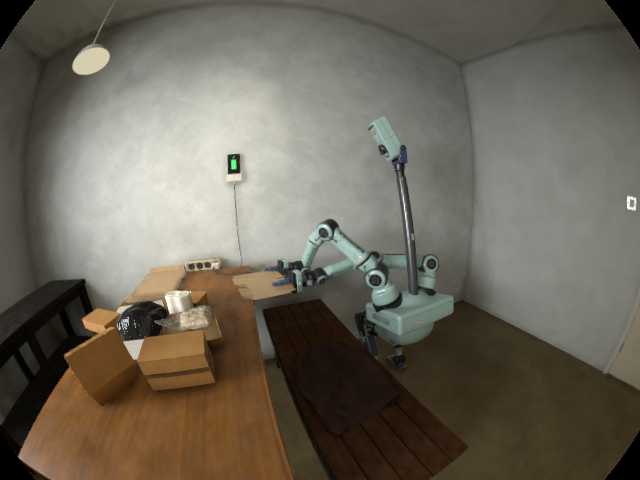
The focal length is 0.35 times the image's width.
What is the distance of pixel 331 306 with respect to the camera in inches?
60.07

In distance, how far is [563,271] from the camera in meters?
0.995

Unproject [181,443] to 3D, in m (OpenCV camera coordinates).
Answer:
(-0.246, 0.362, 0.225)

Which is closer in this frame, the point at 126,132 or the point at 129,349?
the point at 129,349

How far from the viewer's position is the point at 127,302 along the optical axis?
2.248 ft

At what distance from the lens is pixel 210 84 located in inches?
38.74

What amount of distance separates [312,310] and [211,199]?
876 millimetres

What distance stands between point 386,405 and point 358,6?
231.8cm

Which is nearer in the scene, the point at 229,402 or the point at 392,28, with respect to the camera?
the point at 229,402

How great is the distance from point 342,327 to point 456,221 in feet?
4.864

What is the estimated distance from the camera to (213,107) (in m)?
1.028

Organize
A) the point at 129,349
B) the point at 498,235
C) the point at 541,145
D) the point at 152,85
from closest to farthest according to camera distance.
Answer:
the point at 129,349 < the point at 152,85 < the point at 541,145 < the point at 498,235

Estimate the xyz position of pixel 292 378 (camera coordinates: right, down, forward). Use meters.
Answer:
(-0.109, 0.547, 0.766)

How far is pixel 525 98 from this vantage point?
3.435 ft

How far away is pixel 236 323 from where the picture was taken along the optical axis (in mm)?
654

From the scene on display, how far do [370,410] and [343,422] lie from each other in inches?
4.31

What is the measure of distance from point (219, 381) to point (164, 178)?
43.83 inches

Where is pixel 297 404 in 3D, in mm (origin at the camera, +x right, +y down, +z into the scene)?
(-79, 575, 636)

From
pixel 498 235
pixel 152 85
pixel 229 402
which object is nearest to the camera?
pixel 229 402

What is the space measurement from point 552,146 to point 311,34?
200.4 cm

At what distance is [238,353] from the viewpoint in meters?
0.512

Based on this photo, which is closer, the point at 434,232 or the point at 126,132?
the point at 126,132

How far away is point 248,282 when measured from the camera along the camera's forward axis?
98.7cm
